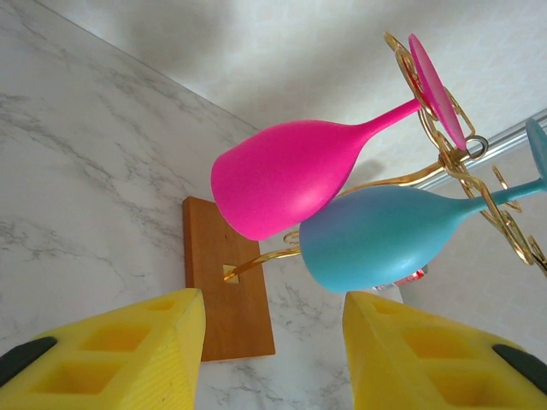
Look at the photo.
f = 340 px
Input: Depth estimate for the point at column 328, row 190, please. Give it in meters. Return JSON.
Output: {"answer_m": 0.235}
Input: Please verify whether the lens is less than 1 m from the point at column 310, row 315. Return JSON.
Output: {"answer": true}
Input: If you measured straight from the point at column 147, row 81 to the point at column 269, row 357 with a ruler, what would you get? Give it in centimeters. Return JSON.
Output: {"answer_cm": 46.1}
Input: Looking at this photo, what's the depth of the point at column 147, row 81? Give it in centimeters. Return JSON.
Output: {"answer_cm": 53.7}
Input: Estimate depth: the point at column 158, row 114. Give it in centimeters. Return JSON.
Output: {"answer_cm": 52.0}
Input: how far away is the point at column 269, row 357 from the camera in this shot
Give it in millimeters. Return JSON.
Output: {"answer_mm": 458}
